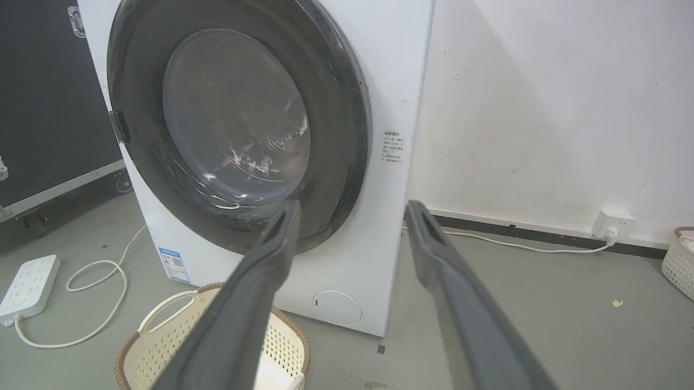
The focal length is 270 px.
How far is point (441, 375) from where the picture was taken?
0.55 metres

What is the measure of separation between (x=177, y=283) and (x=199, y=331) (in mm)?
872

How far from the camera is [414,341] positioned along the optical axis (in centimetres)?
62.9

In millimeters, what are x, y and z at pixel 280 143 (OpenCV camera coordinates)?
(-122, -94, 494)

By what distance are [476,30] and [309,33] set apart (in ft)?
2.13

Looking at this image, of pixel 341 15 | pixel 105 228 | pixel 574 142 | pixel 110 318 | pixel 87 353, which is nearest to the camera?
pixel 341 15

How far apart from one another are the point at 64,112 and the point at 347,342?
4.102 ft

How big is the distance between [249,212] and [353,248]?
21.3 cm

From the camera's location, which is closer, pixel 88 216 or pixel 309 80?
pixel 309 80

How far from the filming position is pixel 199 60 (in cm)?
44.6

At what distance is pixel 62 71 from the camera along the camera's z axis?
34.85 inches

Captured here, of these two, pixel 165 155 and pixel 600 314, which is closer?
pixel 165 155

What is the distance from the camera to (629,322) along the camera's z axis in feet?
2.15

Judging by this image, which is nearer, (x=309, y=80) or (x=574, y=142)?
(x=309, y=80)

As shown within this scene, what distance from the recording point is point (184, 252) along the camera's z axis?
66.2 cm

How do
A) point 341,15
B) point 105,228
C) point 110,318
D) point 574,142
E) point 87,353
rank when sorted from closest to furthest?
point 341,15 → point 87,353 → point 110,318 → point 574,142 → point 105,228

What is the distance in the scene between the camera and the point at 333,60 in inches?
12.90

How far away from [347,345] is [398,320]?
0.15m

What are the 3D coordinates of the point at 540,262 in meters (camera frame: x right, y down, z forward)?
(0.653, 0.231, 0.868)

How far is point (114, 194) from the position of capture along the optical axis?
1246mm

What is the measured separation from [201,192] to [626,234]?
50.42 inches

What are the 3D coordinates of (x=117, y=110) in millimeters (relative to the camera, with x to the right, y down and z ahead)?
(-421, -154, 475)

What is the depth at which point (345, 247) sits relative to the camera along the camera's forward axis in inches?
20.02
